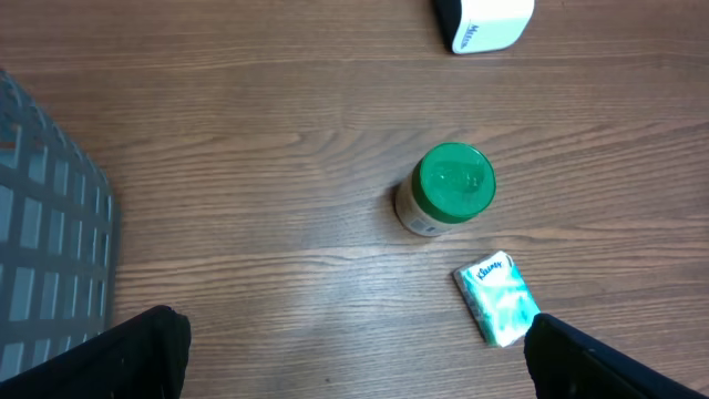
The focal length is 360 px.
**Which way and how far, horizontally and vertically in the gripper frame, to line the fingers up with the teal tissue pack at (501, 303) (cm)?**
Move 13.2 cm to the right and 15.3 cm down.

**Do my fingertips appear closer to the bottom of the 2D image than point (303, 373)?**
No.

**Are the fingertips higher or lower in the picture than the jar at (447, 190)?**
In the picture, the fingertips appear lower than the jar at (447, 190).

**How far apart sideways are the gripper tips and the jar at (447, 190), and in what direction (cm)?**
Roughly 7.3 cm to the right.

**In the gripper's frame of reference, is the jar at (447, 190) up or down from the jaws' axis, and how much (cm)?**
The up/down move of the end effector in its own frame that lines it up with the jar at (447, 190) is 4.6 cm down.

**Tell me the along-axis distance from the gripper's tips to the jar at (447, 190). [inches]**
Approximately 7.5 in.

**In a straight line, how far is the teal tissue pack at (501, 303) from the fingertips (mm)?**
It's 270 mm.

